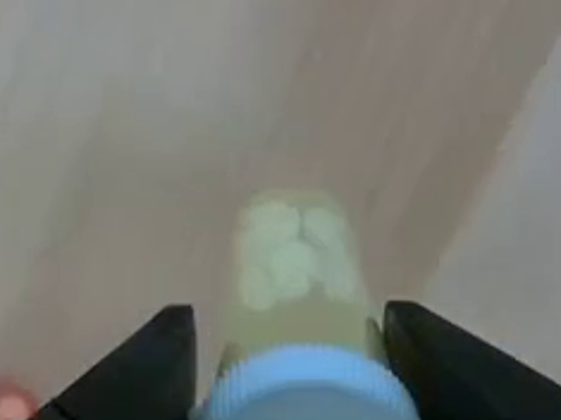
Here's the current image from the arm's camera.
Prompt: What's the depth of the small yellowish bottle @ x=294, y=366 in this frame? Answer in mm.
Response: 80 millimeters

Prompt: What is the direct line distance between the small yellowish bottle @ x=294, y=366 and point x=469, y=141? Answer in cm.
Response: 8.8 centimeters

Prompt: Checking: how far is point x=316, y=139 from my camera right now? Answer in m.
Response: 0.154 meters

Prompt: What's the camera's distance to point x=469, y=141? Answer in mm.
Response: 155 millimeters

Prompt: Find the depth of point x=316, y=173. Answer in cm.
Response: 15.6 centimeters

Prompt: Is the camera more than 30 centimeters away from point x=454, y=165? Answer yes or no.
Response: no

